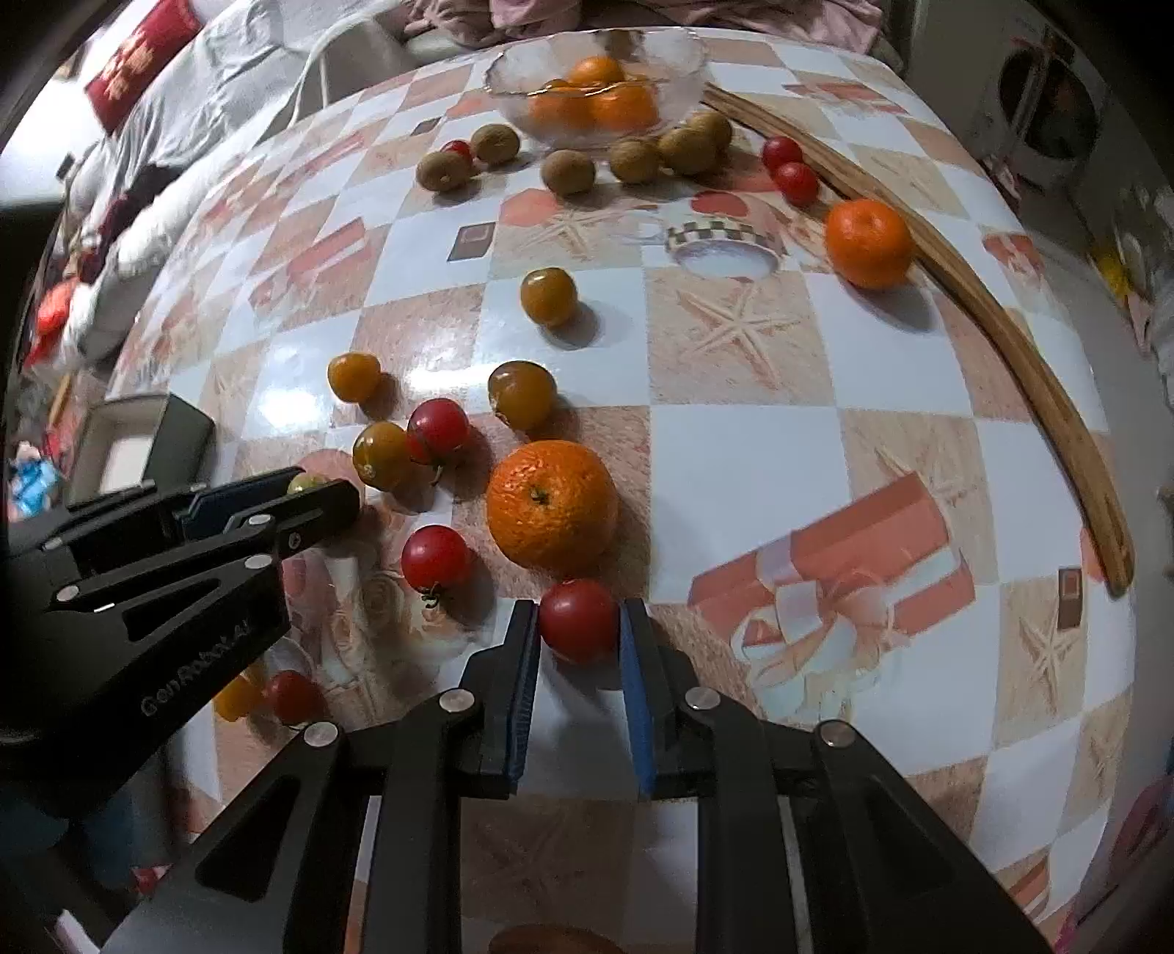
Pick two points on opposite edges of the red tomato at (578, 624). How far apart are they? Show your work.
True size: about 2.3 cm
Edge pixels: (578, 579), (578, 663)
Apparent size = 663 - 579 = 84 px
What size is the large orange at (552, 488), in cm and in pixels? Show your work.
True size: about 3.5 cm
Edge pixels: (552, 440), (552, 572)
Apparent size = 572 - 440 = 132 px
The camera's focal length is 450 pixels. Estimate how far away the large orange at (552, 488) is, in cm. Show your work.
Depth = focal length * true size / apparent size = 450 * 3.5 / 132 = 11.9 cm
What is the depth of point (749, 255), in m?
0.156
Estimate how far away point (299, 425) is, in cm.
17.4
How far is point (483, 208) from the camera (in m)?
0.189
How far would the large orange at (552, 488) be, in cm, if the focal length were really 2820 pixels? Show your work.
Depth = focal length * true size / apparent size = 2820 * 3.5 / 132 = 74.8 cm
